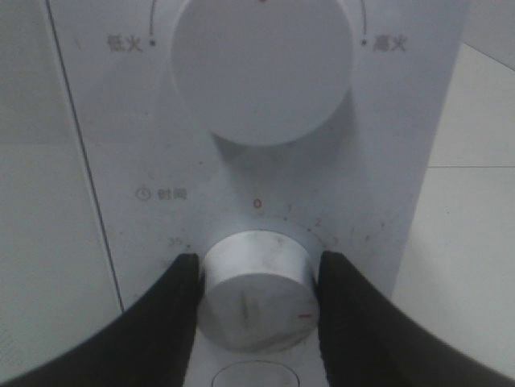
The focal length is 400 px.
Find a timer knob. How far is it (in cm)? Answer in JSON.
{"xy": [257, 294], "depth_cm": 11.2}
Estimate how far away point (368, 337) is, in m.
0.076
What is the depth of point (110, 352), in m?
0.069
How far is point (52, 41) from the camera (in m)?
0.093
